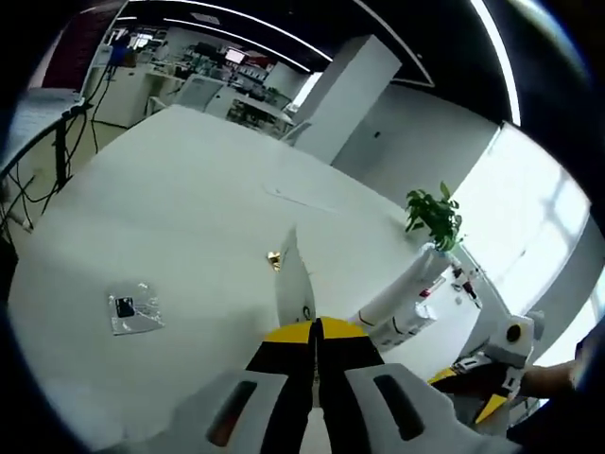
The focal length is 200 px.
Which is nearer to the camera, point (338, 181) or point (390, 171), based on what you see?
point (338, 181)

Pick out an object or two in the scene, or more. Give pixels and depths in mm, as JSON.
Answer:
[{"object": "table", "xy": [170, 227], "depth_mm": 258}]

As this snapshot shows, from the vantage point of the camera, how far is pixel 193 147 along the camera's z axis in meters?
0.478

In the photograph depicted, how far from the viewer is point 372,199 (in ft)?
3.934

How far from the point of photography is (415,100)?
2575 mm

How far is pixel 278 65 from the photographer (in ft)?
14.424

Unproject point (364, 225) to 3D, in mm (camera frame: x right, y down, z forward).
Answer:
(217, -5, 725)

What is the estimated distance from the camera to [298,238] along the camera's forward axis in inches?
16.87

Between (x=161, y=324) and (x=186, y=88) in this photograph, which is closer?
(x=161, y=324)

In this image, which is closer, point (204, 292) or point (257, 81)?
point (204, 292)

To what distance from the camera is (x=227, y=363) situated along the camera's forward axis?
169 millimetres

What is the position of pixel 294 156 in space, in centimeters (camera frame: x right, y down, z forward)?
(-5.7, -34.4, 93.6)

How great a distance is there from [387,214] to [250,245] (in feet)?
3.134

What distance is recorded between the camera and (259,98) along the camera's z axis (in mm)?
2499

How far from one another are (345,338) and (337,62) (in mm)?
3484

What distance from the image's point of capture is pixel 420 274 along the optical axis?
0.233m

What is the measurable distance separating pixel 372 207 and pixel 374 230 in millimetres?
301

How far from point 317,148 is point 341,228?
2630 millimetres
